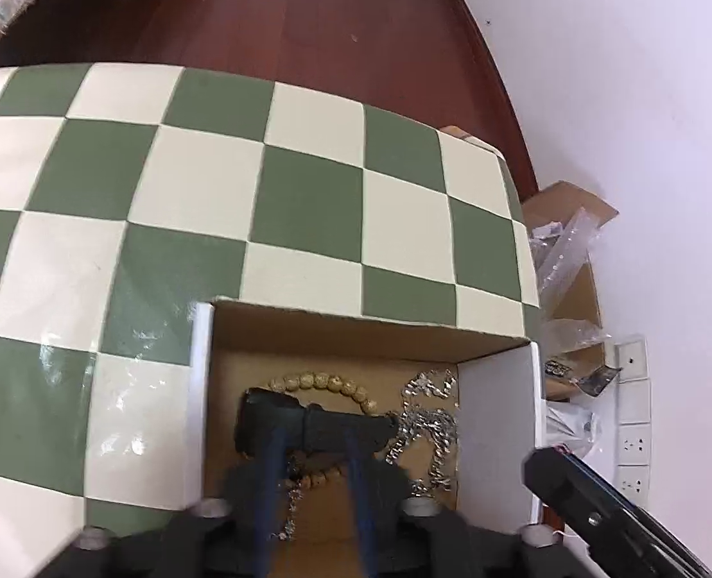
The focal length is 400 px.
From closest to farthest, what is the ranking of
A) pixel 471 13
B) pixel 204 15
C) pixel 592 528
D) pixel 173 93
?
pixel 592 528 < pixel 173 93 < pixel 204 15 < pixel 471 13

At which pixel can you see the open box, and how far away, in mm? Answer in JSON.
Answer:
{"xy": [498, 401], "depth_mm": 228}

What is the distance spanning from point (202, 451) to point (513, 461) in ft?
0.57

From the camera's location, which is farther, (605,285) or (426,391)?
(605,285)

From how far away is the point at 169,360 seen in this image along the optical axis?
19.5 cm

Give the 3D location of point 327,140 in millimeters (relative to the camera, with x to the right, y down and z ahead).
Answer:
(-20, -114, 288)

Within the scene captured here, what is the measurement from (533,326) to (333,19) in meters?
1.21

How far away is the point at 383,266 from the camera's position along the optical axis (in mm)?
271

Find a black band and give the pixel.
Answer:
(307, 426)

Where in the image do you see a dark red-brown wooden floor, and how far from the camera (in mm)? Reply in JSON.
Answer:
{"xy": [307, 9], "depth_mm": 1051}

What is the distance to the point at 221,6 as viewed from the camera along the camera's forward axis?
91.7 centimetres

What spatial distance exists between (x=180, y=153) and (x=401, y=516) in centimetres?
24.9

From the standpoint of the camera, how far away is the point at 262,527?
0.07 m

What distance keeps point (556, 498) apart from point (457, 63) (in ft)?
4.95

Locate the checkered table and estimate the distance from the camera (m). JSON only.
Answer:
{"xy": [50, 279], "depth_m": 0.177}

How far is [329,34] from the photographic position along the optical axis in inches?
40.88

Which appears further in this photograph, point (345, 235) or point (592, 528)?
point (345, 235)

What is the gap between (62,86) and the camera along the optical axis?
0.21 metres

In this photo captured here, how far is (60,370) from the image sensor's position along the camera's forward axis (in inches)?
6.55

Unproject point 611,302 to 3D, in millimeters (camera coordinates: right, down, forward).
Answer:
(597, 15, 777)

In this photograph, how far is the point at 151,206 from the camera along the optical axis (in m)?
0.22
